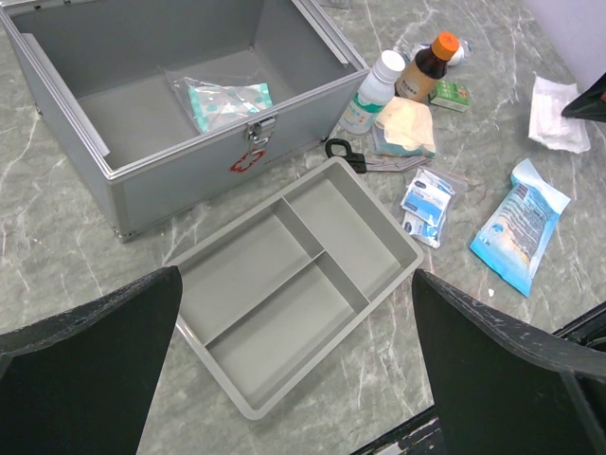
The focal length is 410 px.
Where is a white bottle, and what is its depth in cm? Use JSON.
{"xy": [375, 92], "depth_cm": 44.6}
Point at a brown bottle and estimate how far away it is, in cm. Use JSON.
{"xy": [425, 70], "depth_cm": 49.7}
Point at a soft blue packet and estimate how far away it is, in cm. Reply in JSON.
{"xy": [508, 245], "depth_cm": 50.2}
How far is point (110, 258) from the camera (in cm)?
35.6
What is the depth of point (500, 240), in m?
0.500
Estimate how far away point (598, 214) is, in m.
0.602
